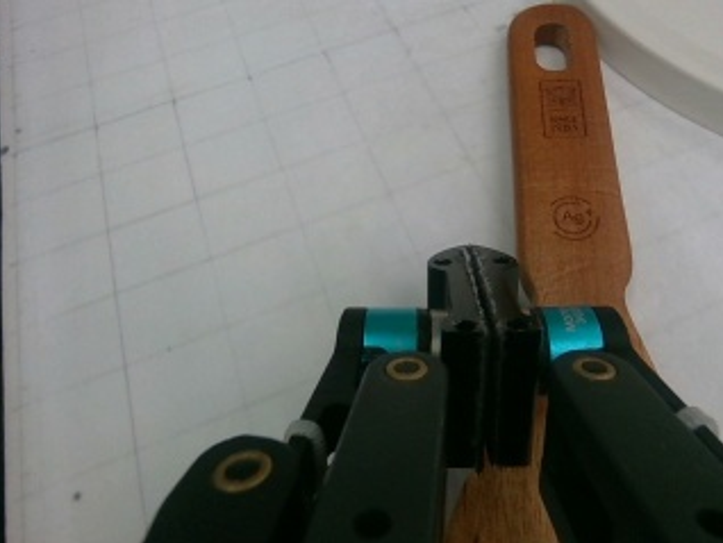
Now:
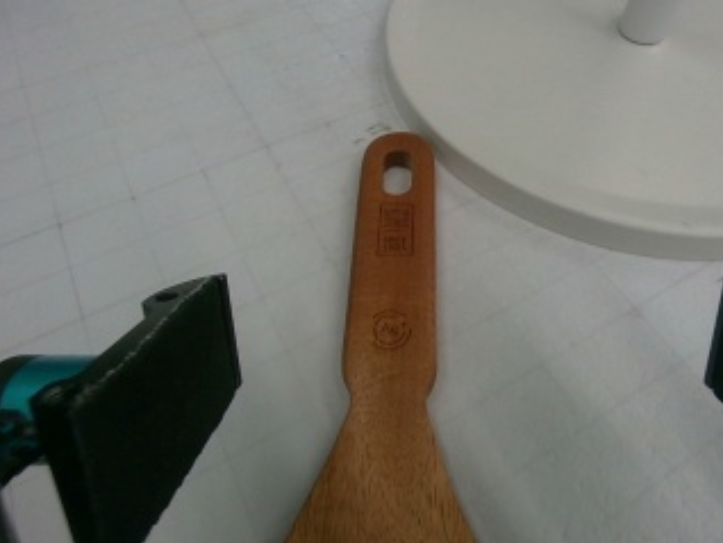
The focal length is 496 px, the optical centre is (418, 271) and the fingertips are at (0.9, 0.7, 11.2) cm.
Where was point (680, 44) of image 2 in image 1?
out of view
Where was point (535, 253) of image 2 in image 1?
[718, 168]
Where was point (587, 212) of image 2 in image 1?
out of view
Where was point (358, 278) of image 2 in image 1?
[525, 162]
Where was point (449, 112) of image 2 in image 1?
out of view
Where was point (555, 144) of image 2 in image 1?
out of view
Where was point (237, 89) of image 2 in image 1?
out of view
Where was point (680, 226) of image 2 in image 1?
out of view
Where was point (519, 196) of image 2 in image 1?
[703, 91]
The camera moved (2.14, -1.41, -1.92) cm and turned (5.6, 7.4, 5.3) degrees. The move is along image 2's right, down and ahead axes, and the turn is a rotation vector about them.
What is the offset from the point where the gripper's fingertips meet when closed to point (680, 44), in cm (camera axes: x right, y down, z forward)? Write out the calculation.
Match in image 1: out of view, so can't triangulate
Depth ≈ 19.9 cm
Right of the camera = (x - centre x) * depth / focal length = (680 - 418) * 19.9 / 496 = 10.5 cm
Down from the camera = (y - centre y) * depth / focal length = (44 - 271) * 19.9 / 496 = -9.1 cm
Offset = (right, down, depth) - fingertips = (10.5, -9.1, 19.9) - (0.9, 0.7, 11.2) = (9.6, -9.8, 8.7) cm
Is that point where the fingertips would close? no
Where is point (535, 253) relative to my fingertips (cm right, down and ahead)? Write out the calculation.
Match in image 1: (718, 168)
Lens distortion: small
Corrected for the turn = (718, 168) rotated by (-5.6, -7.4, -5.3) degrees = (625, 200)
Disparity in x = 625 - 535 = 90 px
Pixels from centre = 625 - 418 = 207 px
Depth = (focal length * move right - pixels from centre * move ahead) / disparity = (496 * 2.14 - 207 * (-1.92)) / 90 = (1061.44 - (-397.44)) / 90 = 1458.88 / 90 = 16.2 cm
Right of the camera = (x - centre x) * depth / focal length = (535 - 418) * 16.2 / 496 = 3.8 cm
Down from the camera = (y - centre y) * depth / focal length = (253 - 271) * 16.2 / 496 = -0.6 cm
Offset = (right, down, depth) - fingertips = (3.8, -0.6, 16.2) - (0.9, 0.7, 11.2) = (2.9, -1.3, 5.0) cm
Is that point where the fingertips would close? no
